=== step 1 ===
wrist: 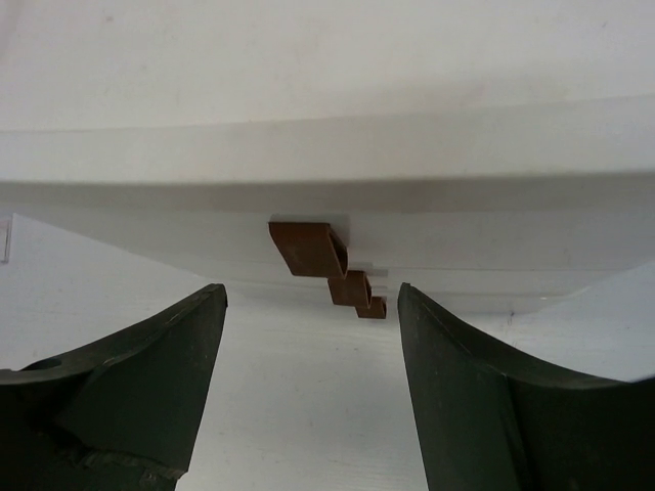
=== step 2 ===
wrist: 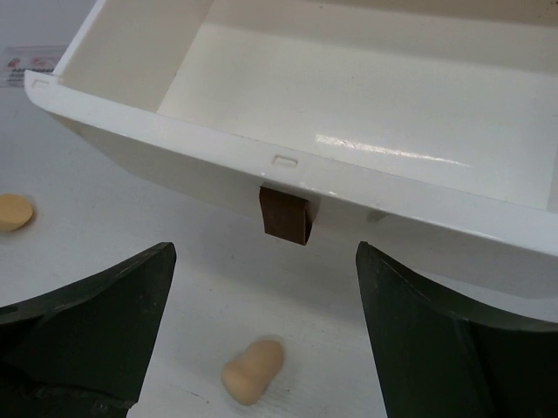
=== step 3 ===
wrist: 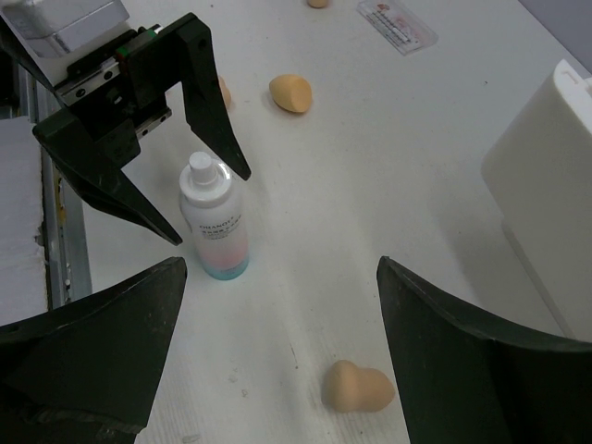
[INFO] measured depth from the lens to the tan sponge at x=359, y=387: 27.7 cm
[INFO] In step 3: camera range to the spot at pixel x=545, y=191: 19.2 cm
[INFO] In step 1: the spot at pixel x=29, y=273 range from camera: 42.1 cm
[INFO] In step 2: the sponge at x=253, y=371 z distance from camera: 27.4 cm
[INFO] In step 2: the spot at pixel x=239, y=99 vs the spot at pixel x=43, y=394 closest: the spot at pixel x=43, y=394
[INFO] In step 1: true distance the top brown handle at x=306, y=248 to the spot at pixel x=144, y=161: 5.4 cm
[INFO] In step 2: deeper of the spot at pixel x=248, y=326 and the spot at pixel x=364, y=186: the spot at pixel x=248, y=326
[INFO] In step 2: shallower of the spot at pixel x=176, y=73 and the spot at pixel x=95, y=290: the spot at pixel x=95, y=290
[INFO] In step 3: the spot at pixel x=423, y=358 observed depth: 9.9 cm
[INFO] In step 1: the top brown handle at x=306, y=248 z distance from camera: 13.2 cm
